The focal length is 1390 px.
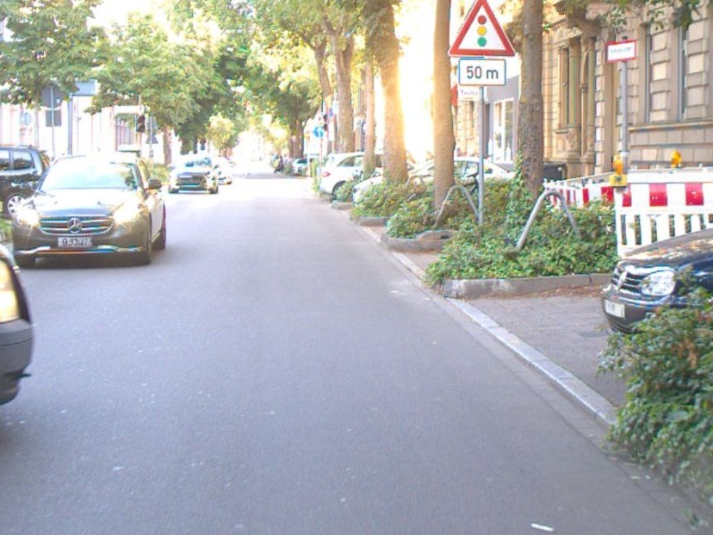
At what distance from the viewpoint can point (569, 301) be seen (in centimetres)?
1439

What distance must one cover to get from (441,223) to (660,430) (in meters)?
16.1

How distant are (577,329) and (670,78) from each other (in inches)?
711

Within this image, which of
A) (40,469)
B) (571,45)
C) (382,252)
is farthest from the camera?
(571,45)

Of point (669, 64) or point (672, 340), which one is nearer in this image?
point (672, 340)

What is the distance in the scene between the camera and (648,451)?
724 centimetres

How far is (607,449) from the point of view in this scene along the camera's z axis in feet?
24.3

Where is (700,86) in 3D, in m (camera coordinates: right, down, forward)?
(6.73, -3.37, 26.99)

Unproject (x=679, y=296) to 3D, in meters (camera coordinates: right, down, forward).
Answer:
(1.99, 0.17, 8.58)

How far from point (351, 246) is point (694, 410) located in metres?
16.7

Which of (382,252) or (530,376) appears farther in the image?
(382,252)

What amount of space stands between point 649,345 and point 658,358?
0.09 meters

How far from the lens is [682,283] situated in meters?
8.32

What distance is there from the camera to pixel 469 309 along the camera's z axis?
14035 mm

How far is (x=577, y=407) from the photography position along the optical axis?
878cm

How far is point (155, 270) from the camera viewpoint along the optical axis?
728 inches

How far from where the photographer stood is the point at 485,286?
15.0 meters

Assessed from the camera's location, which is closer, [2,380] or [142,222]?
[2,380]

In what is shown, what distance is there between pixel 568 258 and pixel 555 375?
226 inches

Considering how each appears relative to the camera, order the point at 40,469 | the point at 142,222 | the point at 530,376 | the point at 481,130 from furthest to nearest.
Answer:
1. the point at 481,130
2. the point at 142,222
3. the point at 530,376
4. the point at 40,469

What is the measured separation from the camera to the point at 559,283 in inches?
593

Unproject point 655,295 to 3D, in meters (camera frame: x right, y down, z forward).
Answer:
(1.87, 0.16, 8.74)

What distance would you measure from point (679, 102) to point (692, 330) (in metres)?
22.8
